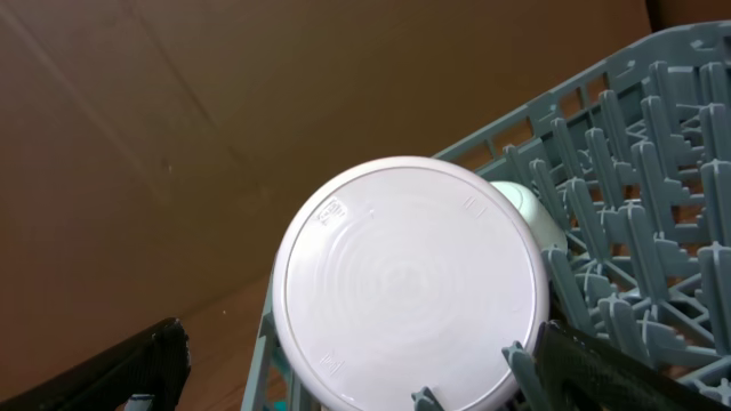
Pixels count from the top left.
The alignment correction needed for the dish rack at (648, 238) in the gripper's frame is 17.3 centimetres to the right and 4.0 centimetres down.
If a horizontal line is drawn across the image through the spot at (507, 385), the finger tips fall above it.
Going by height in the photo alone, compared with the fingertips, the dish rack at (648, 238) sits higher.
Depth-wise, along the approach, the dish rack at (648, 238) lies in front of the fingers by 12.4 centimetres.
